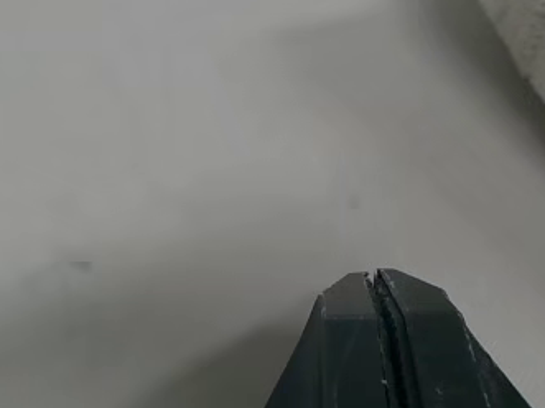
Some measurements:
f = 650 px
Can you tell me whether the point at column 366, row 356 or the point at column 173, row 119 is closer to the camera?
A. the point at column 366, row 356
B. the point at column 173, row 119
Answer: A.
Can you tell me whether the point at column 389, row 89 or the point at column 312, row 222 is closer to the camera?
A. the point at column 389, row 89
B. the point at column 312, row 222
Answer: B.
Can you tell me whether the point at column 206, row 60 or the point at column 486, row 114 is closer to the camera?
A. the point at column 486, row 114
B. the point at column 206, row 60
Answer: A.
